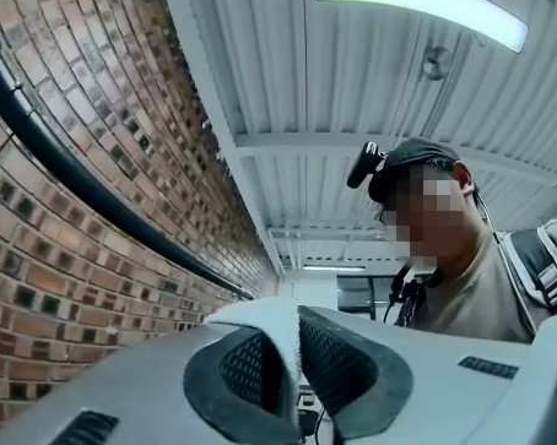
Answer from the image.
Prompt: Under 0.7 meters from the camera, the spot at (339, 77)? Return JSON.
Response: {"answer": false}

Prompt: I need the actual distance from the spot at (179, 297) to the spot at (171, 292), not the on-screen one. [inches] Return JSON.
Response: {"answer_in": 3.0}

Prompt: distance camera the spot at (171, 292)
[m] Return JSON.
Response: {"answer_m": 0.778}

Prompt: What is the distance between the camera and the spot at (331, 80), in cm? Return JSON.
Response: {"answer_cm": 111.5}

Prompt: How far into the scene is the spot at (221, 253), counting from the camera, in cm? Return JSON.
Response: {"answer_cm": 132.1}

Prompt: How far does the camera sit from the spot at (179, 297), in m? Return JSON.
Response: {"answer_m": 0.838}

